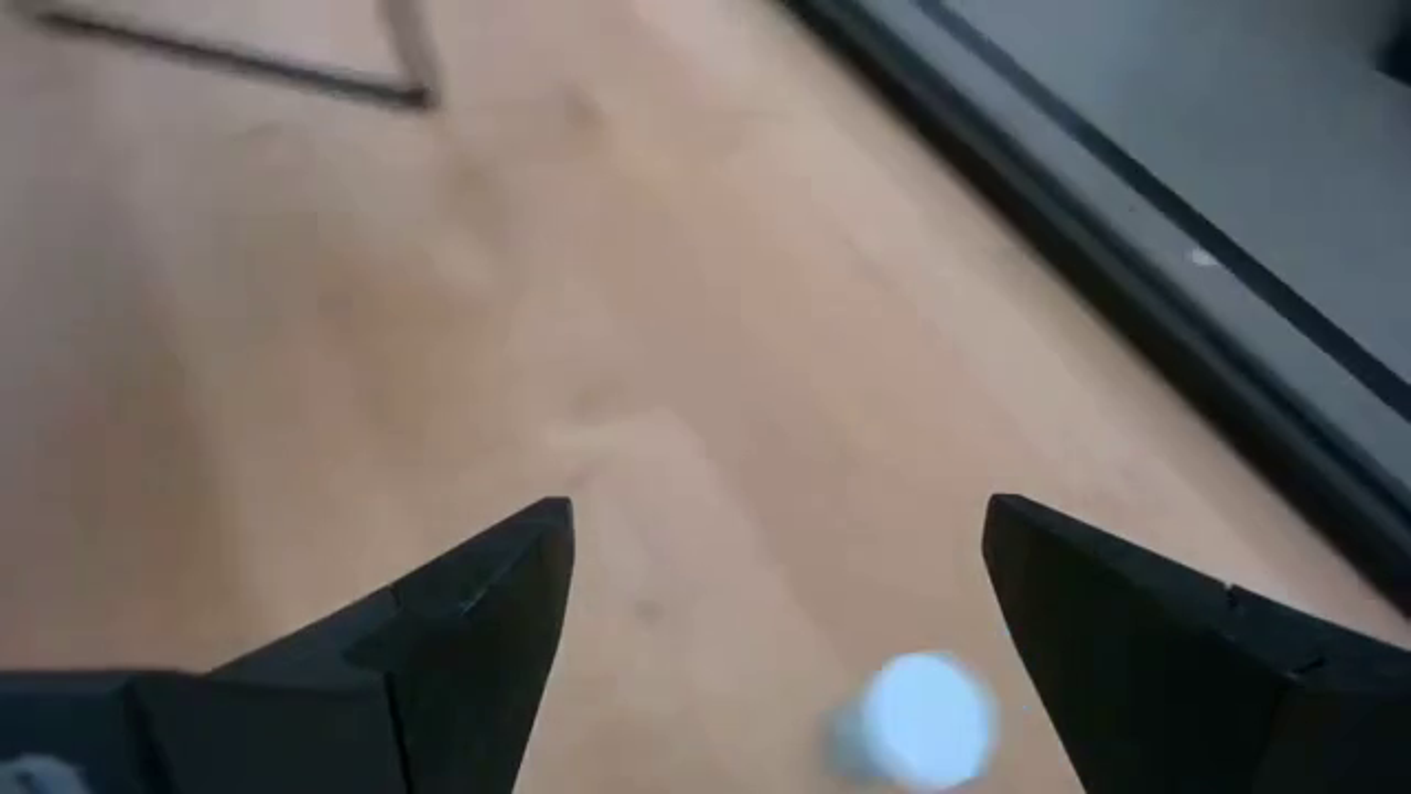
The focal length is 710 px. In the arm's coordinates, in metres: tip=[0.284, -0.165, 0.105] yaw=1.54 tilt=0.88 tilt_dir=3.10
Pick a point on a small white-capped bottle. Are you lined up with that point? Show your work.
Small white-capped bottle: at (920, 717)
Spot straight below the gripper: (740, 652)
Offset right in the image ≈ 0.032 m
Offset up in the image ≈ -0.023 m
Image right, in the arm's axes = (cos(yaw), sin(yaw)) = (cos(1.54), sin(1.54)) = (0.031, 1.000)
Image up, in the arm's axes = (-sin(yaw), cos(yaw)) = (-1.000, 0.031)
Move = offset right * image right + offset up * image up = 0.032 * (0.031, 1.000) + (-0.023) * (-1.000, 0.031) = (0.024, 0.031) m
New position = tip + move = (0.284, -0.165) + (0.024, 0.031) = (0.308, -0.134) m
Distance to move = sqrt(0.024^2 + 0.031^2) = 0.039 m
Lined up (within 0.02 m)? 0.039 >= 0.02, so no
